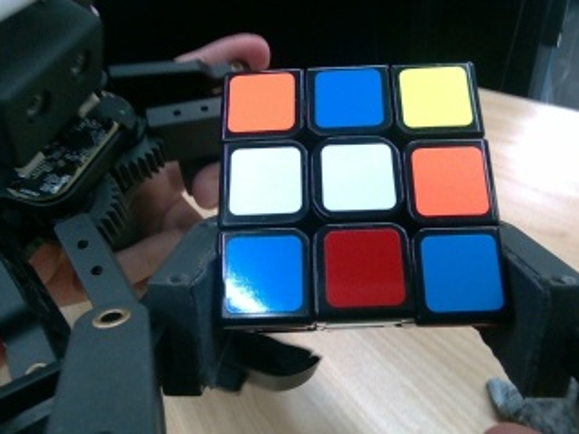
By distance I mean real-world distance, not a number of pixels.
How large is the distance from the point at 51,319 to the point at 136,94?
8.4cm

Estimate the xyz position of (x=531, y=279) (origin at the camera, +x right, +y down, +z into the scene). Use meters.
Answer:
(0.044, 0.011, 0.068)

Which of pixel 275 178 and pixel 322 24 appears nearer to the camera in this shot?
pixel 275 178

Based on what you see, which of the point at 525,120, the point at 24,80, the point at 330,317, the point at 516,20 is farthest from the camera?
the point at 516,20

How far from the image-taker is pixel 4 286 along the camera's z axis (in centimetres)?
11.0

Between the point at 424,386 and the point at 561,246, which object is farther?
the point at 561,246

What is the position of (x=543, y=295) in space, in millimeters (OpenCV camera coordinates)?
(44, 14, 65)

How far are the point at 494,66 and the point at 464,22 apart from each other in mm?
171

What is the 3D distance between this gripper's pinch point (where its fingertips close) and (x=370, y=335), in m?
0.125

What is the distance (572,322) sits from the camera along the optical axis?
6.5cm

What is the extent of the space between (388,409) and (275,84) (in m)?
0.159

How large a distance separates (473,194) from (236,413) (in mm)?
162

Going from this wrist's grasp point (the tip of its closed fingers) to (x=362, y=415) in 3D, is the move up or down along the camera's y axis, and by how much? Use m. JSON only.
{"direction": "down", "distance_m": 0.086}

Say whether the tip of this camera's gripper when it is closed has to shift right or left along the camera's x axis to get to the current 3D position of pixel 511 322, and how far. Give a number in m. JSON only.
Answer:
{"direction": "right", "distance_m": 0.027}

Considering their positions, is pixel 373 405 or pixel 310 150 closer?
pixel 310 150

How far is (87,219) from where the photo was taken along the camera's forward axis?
12.2cm

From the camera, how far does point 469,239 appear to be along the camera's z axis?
0.077m

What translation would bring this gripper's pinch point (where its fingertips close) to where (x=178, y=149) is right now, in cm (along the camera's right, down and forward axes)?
(-5.8, -3.2, 3.8)

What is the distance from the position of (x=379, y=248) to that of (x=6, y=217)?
0.388 feet

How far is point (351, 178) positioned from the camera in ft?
0.271

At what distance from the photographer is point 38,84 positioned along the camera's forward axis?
0.103m

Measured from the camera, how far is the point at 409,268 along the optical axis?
0.076 m

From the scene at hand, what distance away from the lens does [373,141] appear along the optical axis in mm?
84

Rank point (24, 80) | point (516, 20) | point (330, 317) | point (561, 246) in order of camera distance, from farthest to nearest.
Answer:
point (516, 20), point (561, 246), point (24, 80), point (330, 317)

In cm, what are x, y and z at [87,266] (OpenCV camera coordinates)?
(-5.7, 1.4, 11.6)

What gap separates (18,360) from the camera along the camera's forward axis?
0.100 metres

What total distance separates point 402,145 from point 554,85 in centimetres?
190.4
